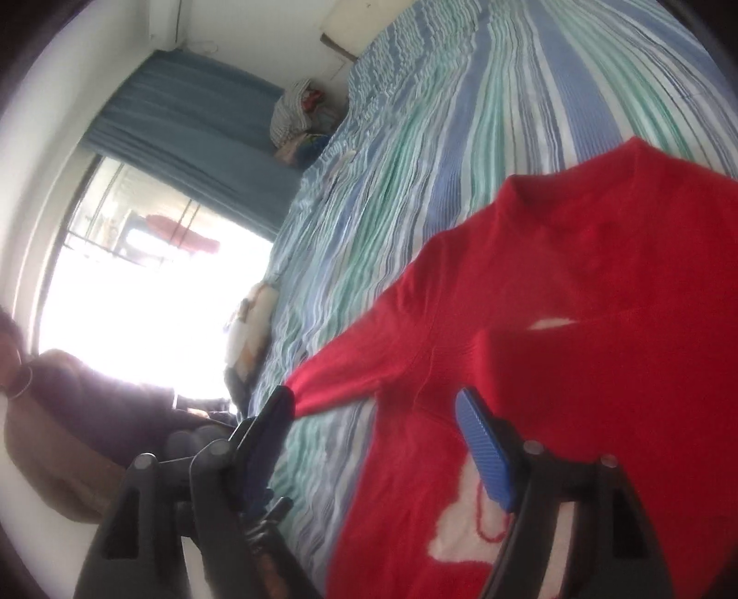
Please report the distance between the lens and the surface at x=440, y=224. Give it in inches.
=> 11.4
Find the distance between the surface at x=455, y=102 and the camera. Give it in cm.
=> 37.3
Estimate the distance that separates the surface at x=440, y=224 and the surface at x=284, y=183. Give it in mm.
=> 1796
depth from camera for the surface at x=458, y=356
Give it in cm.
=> 21.2
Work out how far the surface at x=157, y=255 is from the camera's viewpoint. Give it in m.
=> 1.836
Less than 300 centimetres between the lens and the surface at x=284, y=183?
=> yes
